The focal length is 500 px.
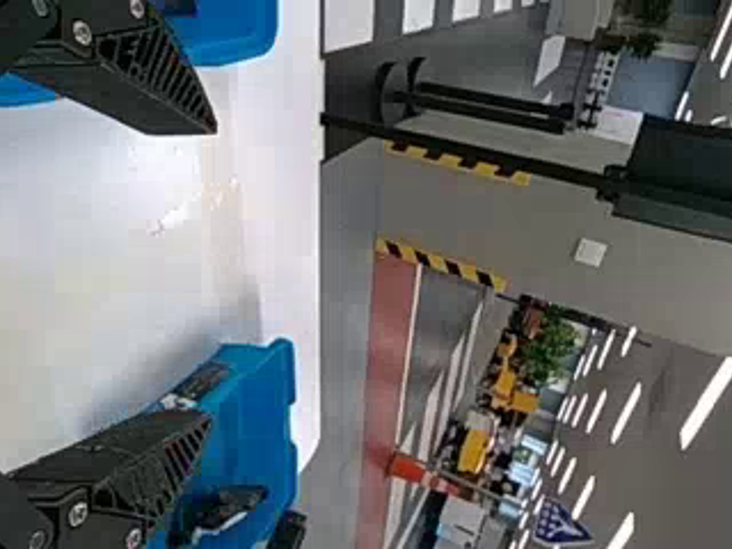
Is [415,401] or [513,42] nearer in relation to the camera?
[513,42]

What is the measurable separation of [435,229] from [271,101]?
223.9 centimetres

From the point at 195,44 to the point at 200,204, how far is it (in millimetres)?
176

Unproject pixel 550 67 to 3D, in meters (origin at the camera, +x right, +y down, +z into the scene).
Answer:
(2.612, -2.944, 6.844)

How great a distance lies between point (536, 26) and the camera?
5.311 metres

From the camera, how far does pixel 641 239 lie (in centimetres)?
221.7

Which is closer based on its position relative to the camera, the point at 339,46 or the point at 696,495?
the point at 339,46

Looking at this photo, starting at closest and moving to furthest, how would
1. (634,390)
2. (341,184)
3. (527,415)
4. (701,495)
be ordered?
(341,184) < (701,495) < (634,390) < (527,415)

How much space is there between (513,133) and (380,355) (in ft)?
6.408

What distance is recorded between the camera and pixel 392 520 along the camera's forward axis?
6.197 meters

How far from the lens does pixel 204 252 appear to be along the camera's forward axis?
51.7cm

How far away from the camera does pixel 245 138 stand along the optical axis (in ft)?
1.693

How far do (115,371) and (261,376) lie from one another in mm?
184

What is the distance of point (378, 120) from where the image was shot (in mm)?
2537

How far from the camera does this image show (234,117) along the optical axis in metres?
0.493

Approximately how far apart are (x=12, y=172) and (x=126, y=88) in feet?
0.760

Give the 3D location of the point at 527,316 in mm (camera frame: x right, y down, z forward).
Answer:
(3693, 970, 11143)

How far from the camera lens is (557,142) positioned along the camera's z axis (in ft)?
8.568

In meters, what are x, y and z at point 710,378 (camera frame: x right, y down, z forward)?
(3.327, 1.009, 4.571)

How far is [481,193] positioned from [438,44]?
1081 mm

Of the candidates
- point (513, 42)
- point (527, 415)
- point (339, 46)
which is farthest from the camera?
point (527, 415)

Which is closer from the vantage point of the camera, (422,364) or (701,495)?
(701,495)

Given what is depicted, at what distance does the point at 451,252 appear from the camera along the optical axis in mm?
2735
